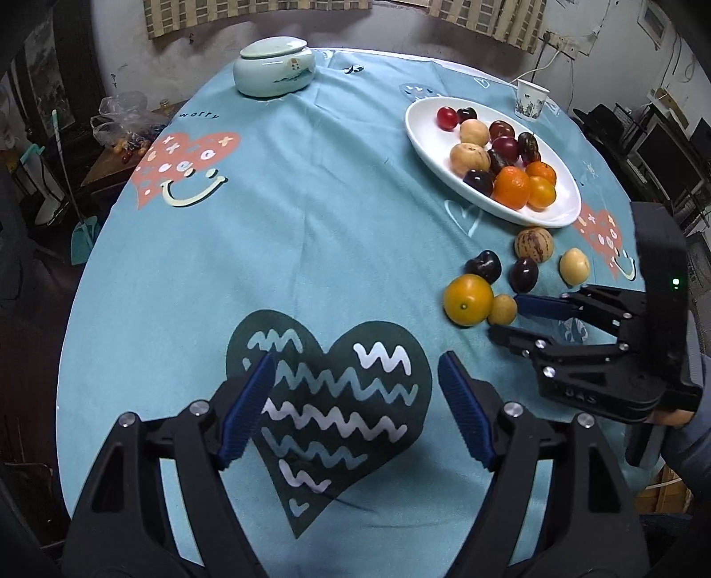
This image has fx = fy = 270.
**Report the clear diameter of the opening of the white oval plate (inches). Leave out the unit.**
9.6

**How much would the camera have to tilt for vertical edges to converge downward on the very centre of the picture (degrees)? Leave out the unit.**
26

